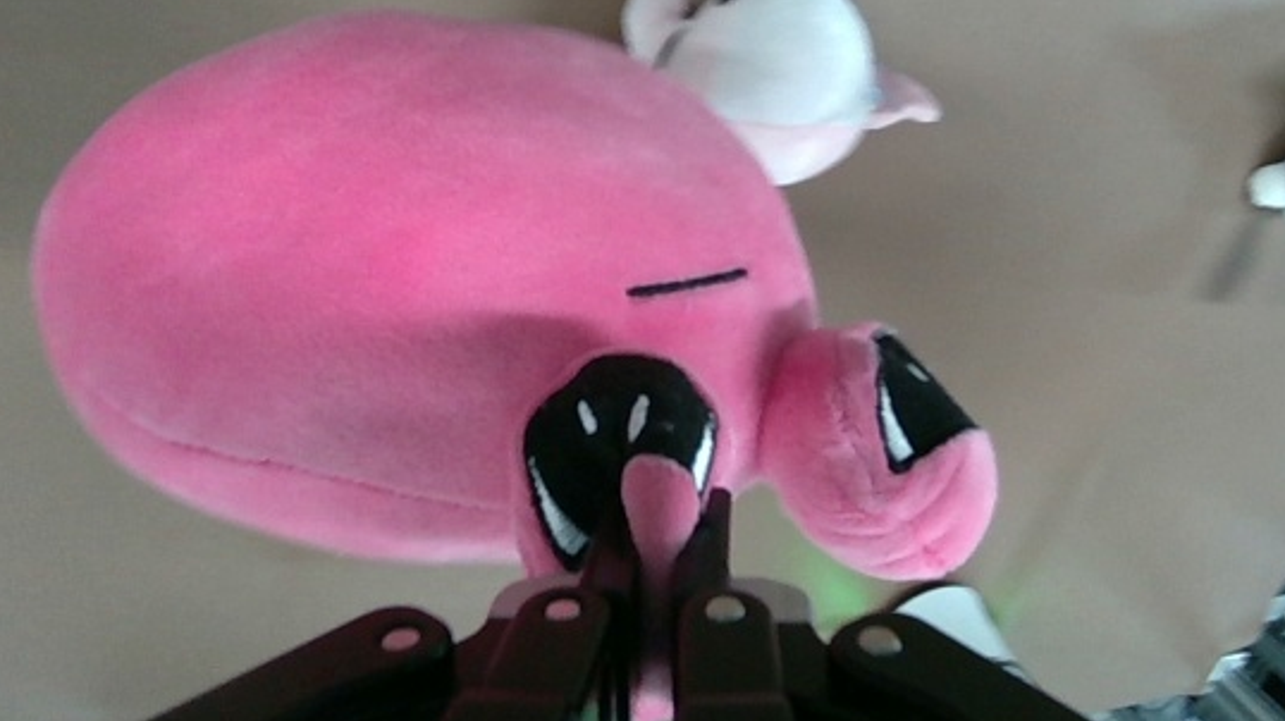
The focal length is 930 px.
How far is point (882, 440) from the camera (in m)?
0.18
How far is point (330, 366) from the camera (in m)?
0.17
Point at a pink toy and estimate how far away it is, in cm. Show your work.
Location: (416, 287)
Edge pixels: (37, 251), (888, 333)
Span in the image = sqrt((888 - 37)^2 + (333 - 251)^2) = 855 px
True span: about 16.4 cm
Distance from the camera = focal length * true span / span in the image = 930 * 16.4 / 855 = 17.8 cm
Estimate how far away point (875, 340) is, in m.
0.20
